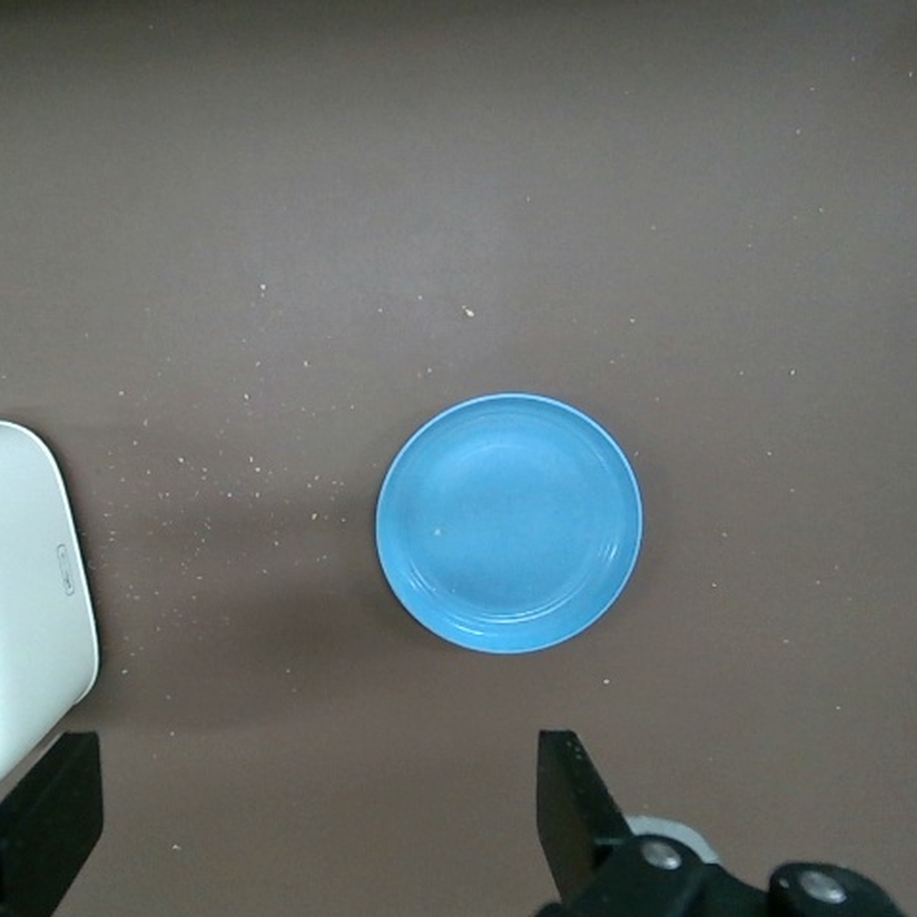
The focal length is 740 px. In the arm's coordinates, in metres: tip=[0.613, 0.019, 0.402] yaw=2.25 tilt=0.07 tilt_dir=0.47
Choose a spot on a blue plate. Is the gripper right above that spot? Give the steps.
Blue plate: pixel (509, 522)
Spot straight below the gripper: (364, 463)
Error right in the image ≈ 0.109 m
Error up in the image ≈ -0.046 m
Image right, in the arm's axes = (cos(yaw), sin(yaw)) = (cos(2.25), sin(2.25)) = (-0.628, 0.778)
Image up, in the arm's axes = (-sin(yaw), cos(yaw)) = (-0.778, -0.628)
Move = error right · image right + error up · image up = 0.109 · (-0.628, 0.778) + (-0.046) · (-0.778, -0.628) = (-0.033, 0.114) m
Target = tip + move = (0.613, 0.019) + (-0.033, 0.114) = (0.580, 0.133) m
Length of the move = √((-0.033)² + 0.114²) = 0.119 m
Lined up (within 0.02 m)? 0.119 ≥ 0.02, so no
